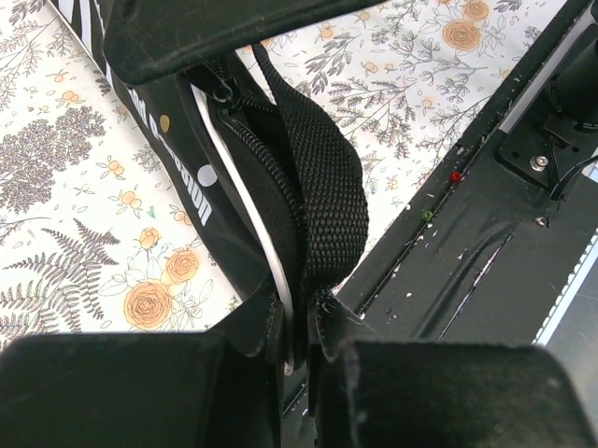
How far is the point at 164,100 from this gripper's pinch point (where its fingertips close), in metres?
0.123

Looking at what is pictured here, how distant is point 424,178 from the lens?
331 mm

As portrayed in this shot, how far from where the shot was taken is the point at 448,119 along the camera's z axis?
1.147 ft

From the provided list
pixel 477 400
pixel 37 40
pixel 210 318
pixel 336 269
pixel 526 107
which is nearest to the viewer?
pixel 477 400

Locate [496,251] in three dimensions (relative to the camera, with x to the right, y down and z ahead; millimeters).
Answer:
(167, 21, 309)

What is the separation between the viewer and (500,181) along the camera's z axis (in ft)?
1.078

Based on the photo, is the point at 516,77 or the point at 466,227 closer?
the point at 466,227

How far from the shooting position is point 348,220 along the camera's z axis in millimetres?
124

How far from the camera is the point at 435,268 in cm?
30.6

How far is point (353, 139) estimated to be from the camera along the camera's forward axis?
0.343 metres

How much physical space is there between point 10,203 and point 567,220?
19.38 inches

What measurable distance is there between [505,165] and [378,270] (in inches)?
6.14

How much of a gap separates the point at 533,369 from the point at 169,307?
11.73 inches

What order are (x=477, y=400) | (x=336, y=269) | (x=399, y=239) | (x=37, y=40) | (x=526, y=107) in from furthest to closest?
(x=37, y=40), (x=526, y=107), (x=399, y=239), (x=336, y=269), (x=477, y=400)

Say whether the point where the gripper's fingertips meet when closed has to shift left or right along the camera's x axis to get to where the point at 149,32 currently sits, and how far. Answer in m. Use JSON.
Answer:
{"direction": "left", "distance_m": 0.039}

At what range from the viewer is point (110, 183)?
32.9cm

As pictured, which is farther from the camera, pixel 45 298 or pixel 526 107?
pixel 526 107

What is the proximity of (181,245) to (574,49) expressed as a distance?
0.434 meters

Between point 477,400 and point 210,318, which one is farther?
point 210,318

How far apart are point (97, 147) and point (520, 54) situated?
0.434 m

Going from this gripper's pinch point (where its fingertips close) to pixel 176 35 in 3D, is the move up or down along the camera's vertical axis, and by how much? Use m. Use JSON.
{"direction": "up", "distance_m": 0.072}

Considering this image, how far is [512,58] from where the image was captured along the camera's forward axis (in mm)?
373

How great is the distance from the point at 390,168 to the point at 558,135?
156 millimetres

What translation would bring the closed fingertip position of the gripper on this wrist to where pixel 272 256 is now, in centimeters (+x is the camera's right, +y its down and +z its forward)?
(-0.8, -1.0, -2.5)

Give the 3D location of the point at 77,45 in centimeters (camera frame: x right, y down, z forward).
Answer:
(-23.3, -19.0, 37.5)

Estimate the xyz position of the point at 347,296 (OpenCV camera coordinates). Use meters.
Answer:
(0.039, 0.057, 0.301)

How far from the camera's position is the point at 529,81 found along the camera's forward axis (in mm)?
364
